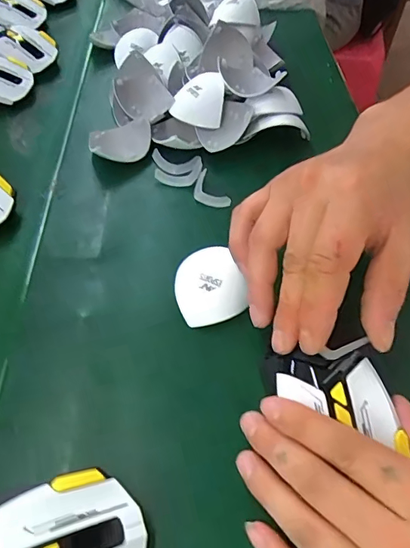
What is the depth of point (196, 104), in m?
0.41
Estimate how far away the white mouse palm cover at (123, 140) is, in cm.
41.7
